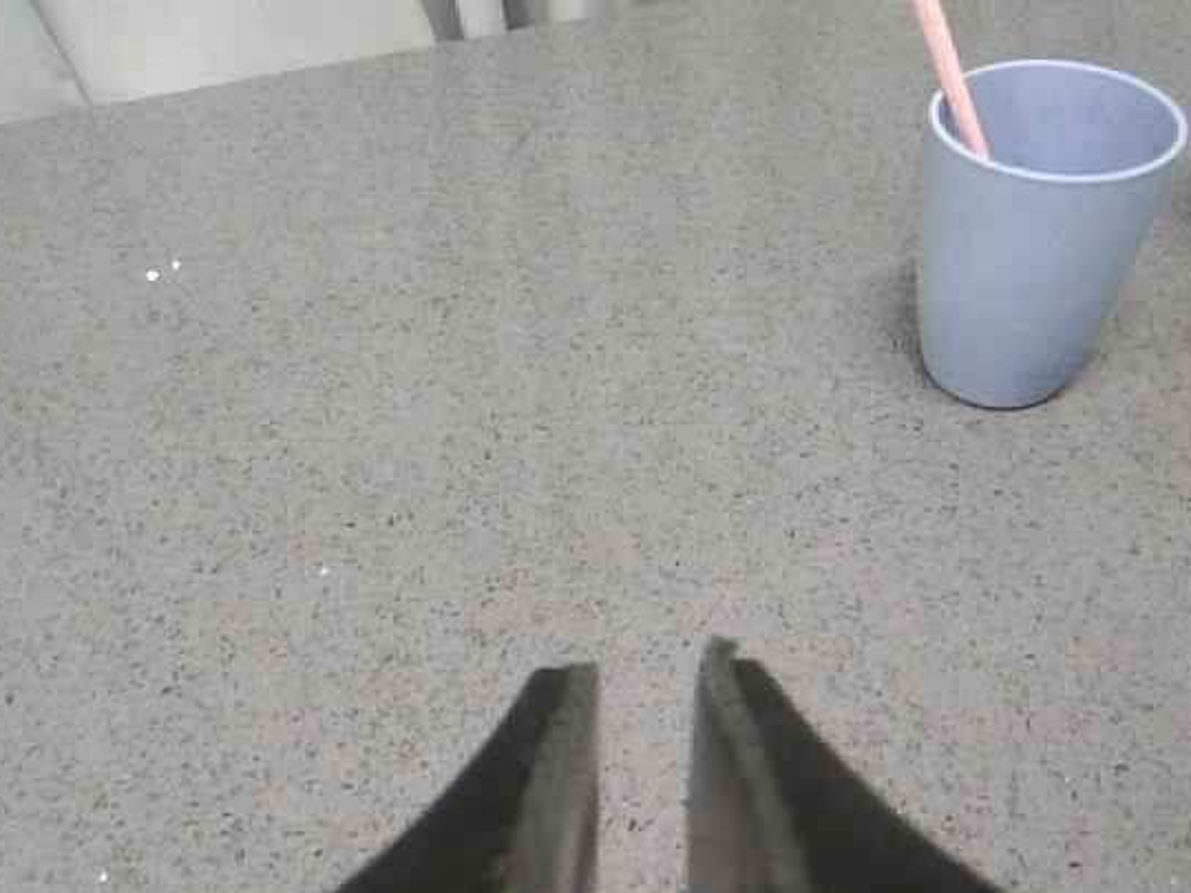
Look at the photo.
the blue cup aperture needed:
7.1 centimetres
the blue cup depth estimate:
33.6 centimetres
